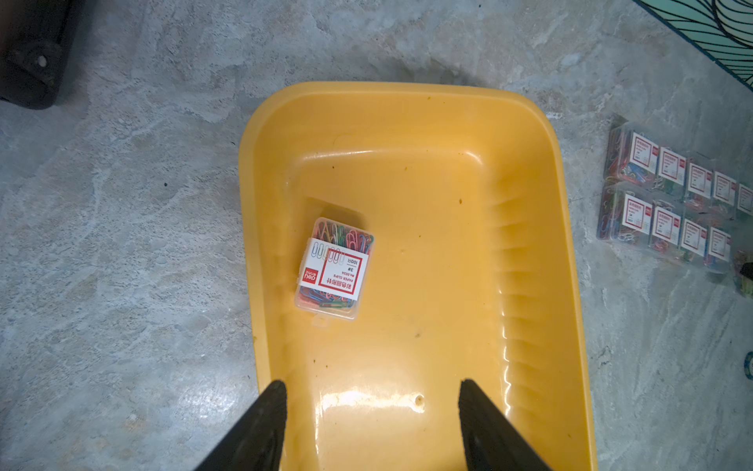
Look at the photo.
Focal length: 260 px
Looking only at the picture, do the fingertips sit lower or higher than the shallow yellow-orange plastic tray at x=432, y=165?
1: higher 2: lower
2
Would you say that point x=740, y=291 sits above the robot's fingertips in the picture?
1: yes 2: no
1
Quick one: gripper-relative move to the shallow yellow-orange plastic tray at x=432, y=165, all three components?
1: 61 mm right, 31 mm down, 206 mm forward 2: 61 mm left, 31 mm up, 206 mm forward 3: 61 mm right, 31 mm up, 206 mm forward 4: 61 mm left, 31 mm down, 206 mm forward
3
